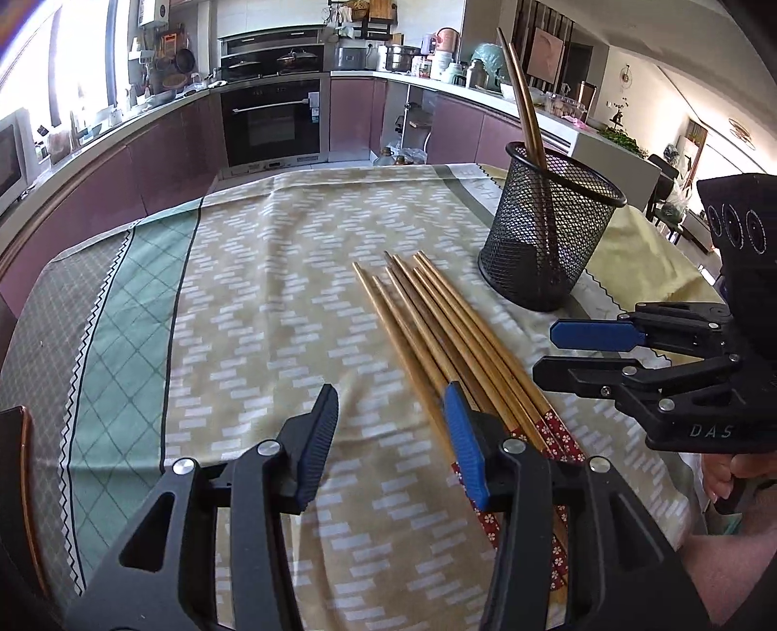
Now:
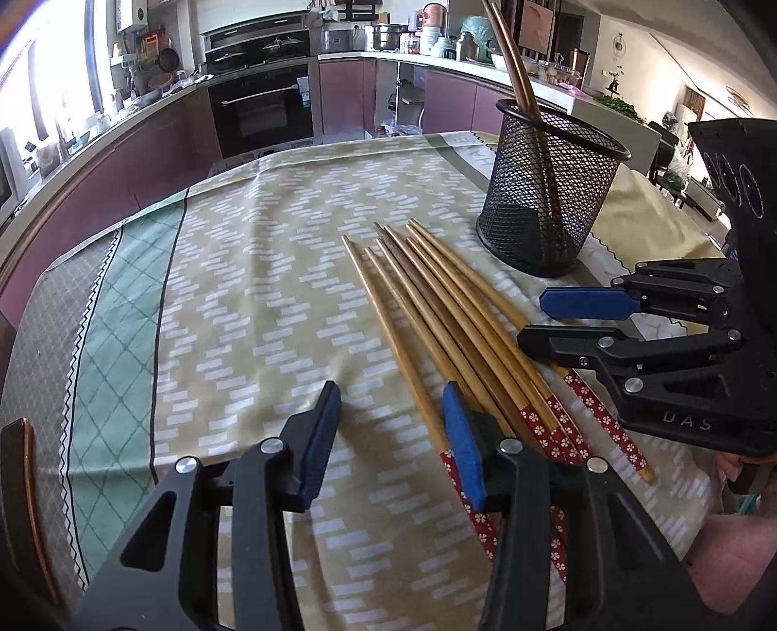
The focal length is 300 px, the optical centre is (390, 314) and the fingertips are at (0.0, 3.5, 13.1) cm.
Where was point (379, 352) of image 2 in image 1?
[386, 373]
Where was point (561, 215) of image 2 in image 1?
[558, 254]
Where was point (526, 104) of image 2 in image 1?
[533, 149]
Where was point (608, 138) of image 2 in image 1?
[607, 183]
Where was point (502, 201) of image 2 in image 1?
[504, 238]
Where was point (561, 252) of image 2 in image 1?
[555, 288]
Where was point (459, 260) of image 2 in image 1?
[461, 293]
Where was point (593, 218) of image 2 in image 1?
[588, 257]
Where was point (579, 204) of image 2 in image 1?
[575, 244]
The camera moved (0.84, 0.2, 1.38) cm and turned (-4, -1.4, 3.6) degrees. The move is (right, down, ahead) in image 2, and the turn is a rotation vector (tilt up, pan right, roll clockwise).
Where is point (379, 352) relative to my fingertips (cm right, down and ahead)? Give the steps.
Match in image 1: (386, 373)
Lens distortion: small
With the camera's turn undone = (386, 373) rotated by (4, 1.4, -3.6) degrees = (396, 351)
Parallax in x = 396 − 379 = 17 px
Pixels from centre = 396 − 390 = 6 px
Depth = (focal length × move right − pixels from centre × move ahead) / parallax = (300 × 0.84 − 6 × 1.38) / 17 = (252 − 8.28) / 17 = 243.72 / 17 = 14.3 cm
Right of the camera = (x − centre x) × depth / focal length = (379 − 390) × 14.3 / 300 = -0.5 cm
Down from the camera = (y − centre y) × depth / focal length = (352 − 314) × 14.3 / 300 = 1.8 cm
From the fingertips = (right, down, depth) − fingertips = (-0.5, 1.8, 14.3) − (0.0, 3.5, 13.1) = (-0.5, -1.7, 1.2) cm
Is that point where the fingertips would close? no
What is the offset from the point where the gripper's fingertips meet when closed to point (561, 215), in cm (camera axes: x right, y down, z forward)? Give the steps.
Match in image 1: (558, 254)
Lens distortion: too large to triangulate
Depth ≈ 14.8 cm
Right of the camera ≈ 10.0 cm
Down from the camera ≈ -5.8 cm
From the fingertips = (right, down, depth) − fingertips = (10.0, -5.8, 14.8) − (0.0, 3.5, 13.1) = (10.0, -9.3, 1.7) cm
Is that point where the fingertips would close? no
